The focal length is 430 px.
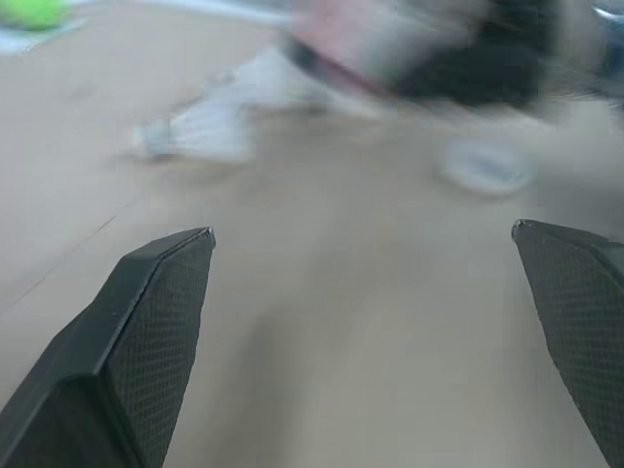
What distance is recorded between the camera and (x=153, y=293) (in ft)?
0.224

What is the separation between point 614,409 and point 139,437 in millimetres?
72

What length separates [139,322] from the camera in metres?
0.064

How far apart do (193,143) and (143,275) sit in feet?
0.837

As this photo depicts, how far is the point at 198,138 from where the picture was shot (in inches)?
12.11

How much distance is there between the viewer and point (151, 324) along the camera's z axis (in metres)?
0.067

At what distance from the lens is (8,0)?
0.530 m

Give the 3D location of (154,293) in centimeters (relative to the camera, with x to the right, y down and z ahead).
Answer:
(-2.5, 0.9, 6.9)

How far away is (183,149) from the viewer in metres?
0.315

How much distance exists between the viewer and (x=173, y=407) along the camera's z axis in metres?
0.074

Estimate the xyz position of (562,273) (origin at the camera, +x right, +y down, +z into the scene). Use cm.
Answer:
(4.7, 0.7, 7.9)

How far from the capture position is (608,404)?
6.6 cm

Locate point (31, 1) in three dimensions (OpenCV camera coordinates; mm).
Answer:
(-354, -294, 548)

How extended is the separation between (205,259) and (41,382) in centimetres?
4.3

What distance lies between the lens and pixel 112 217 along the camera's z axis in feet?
0.922

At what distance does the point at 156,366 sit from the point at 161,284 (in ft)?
0.042
